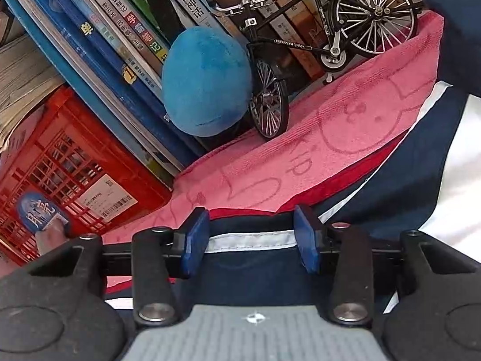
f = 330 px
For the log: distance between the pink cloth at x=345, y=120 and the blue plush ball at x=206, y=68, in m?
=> 0.096m.
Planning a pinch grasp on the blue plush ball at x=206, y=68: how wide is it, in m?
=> 0.062m.
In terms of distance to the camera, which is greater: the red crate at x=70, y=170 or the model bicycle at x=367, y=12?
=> The red crate.
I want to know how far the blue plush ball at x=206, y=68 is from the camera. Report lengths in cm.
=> 21.3cm.
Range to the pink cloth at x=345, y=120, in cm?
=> 20.2cm.
